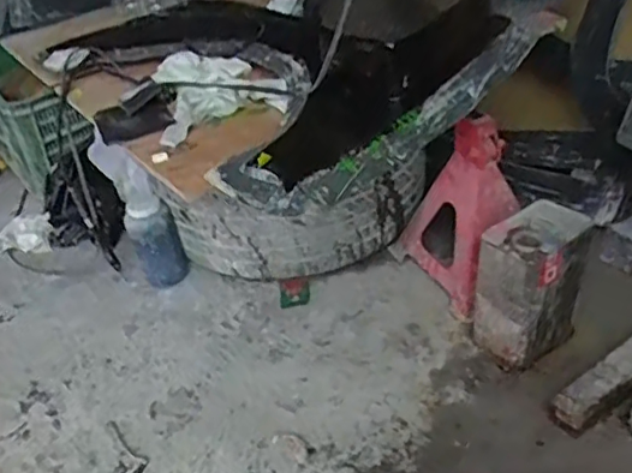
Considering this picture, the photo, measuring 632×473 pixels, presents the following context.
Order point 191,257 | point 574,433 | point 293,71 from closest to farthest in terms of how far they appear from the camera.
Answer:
point 574,433, point 293,71, point 191,257

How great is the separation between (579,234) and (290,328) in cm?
54.1

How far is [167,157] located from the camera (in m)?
1.001

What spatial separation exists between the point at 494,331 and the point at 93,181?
97.6 cm

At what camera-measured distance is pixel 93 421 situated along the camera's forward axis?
116.2 centimetres

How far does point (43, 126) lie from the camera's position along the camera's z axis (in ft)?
5.295

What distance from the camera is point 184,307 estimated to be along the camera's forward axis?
139.3 cm

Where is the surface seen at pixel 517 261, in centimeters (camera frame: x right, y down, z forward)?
(29.7, 3.6, 101.3)

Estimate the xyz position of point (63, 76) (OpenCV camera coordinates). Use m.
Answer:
(-0.481, -0.305, 1.290)

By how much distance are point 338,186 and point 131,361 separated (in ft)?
2.138

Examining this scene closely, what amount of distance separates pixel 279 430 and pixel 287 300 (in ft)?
1.025

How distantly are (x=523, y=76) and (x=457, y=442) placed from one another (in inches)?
25.49

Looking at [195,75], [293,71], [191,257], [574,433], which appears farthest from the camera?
[191,257]

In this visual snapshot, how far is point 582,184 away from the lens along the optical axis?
135.6cm

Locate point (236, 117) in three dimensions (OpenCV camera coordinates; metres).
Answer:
(-0.128, -0.192, 1.093)

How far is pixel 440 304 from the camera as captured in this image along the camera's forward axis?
1.272 meters

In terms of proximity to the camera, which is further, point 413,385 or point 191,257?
point 191,257

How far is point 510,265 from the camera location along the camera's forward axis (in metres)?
1.029

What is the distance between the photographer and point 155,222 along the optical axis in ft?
4.407

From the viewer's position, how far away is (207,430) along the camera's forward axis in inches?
43.98

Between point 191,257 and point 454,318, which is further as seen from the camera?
point 191,257

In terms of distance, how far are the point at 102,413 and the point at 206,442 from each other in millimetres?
208
